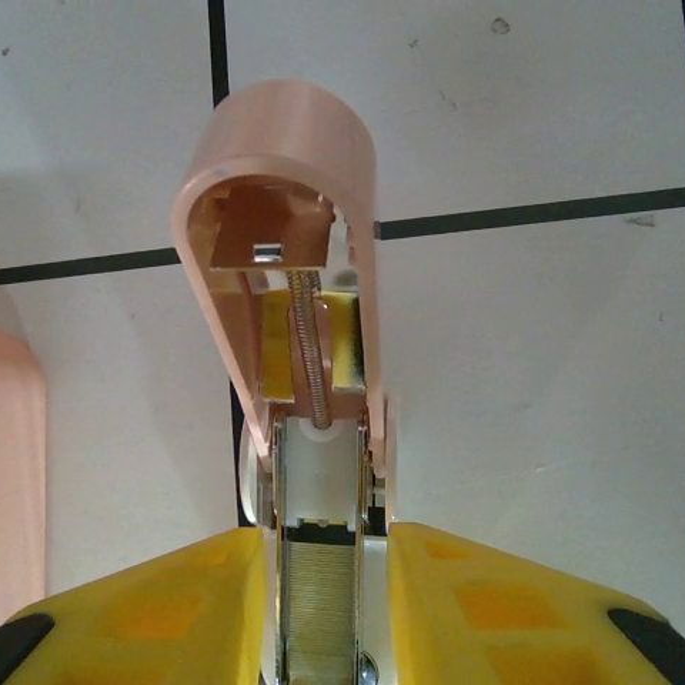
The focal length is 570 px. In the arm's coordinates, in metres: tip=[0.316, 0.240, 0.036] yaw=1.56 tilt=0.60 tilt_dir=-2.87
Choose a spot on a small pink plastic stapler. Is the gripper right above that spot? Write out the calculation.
Small pink plastic stapler: at (284, 157)
Where the gripper would land: (330, 547)
Gap right in the picture ≈ 0.005 m (measured parallel to the ground, though from here the point appears left of the landing spot)
Gap up in the picture ≈ 0.049 m
Picture right, in the arm's axes = (cos(yaw), sin(yaw)) = (cos(1.56), sin(1.56)) = (0.011, 1.000)
Picture up, in the arm's axes = (-sin(yaw), cos(yaw)) = (-1.000, 0.011)
Move = gap right * picture right + gap up * picture up = 0.005 * (0.011, 1.000) + 0.049 * (-1.000, 0.011) = (-0.049, 0.006) m
New position = tip + move = (0.316, 0.240) + (-0.049, 0.006) = (0.267, 0.246) m
Length of the move = sqrt((-0.049)^2 + 0.006^2) = 0.049 m
Lined up (within 0.02 m)? 0.049 >= 0.02, so no
